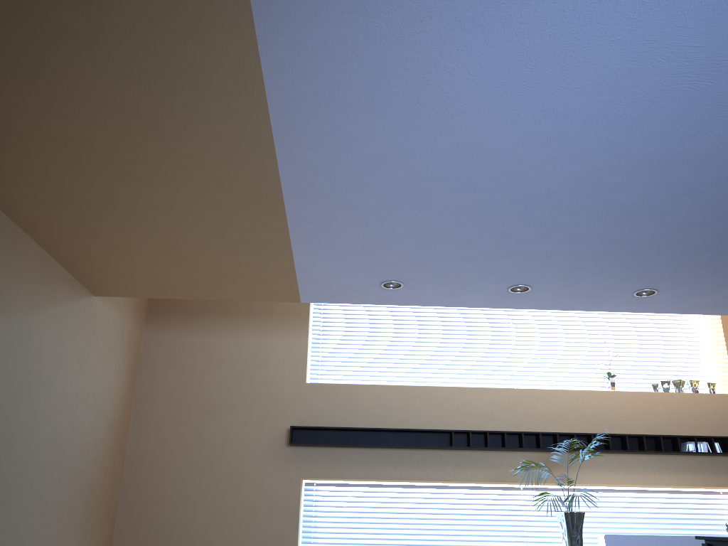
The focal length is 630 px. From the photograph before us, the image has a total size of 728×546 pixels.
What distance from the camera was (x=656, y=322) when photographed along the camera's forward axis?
28.6ft

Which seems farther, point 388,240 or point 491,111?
point 388,240

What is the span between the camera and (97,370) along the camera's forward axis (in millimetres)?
6543

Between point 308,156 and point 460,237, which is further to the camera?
point 460,237

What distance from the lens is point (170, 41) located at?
9.63 feet

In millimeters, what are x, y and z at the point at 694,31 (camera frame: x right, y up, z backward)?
(1479, 1153, -2816)

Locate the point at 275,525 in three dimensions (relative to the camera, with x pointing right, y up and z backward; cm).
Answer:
(-102, -273, -728)

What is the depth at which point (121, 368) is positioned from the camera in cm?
726

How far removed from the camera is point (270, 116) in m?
3.47

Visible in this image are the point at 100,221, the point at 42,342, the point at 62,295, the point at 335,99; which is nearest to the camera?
the point at 335,99

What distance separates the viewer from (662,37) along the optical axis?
112 inches

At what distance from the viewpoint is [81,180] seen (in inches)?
165

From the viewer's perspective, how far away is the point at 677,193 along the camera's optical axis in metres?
4.19

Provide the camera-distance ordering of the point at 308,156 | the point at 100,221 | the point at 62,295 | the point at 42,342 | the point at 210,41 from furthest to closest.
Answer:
the point at 62,295
the point at 42,342
the point at 100,221
the point at 308,156
the point at 210,41

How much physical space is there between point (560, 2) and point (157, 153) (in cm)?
244

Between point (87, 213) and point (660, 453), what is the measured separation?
680 cm

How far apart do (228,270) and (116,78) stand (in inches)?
103

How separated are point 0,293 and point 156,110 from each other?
2207mm

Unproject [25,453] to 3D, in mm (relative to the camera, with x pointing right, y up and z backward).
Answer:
(-2734, -1323, -5098)

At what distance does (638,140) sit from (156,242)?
3.61 m

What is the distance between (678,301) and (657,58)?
3858 mm

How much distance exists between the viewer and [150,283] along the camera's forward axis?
6.00 meters
